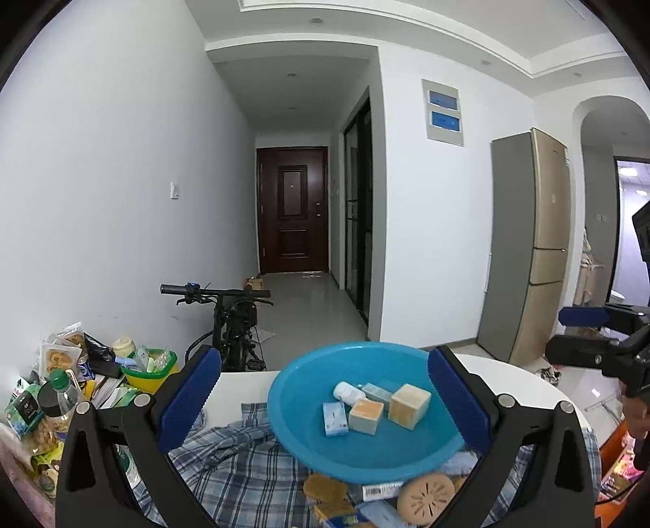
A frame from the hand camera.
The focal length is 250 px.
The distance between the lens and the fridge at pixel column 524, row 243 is 130.7 cm.
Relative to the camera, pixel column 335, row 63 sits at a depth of 156.0 cm.
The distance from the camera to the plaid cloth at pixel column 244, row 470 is 28.6 cm.
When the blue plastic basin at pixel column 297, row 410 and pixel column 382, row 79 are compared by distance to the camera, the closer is the blue plastic basin at pixel column 297, row 410.
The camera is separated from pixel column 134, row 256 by 80.3 cm.
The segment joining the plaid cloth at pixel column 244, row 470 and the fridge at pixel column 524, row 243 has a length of 189.3 cm.
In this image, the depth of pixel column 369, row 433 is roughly 37.9 cm.
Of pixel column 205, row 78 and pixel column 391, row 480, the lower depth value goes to pixel column 391, row 480.
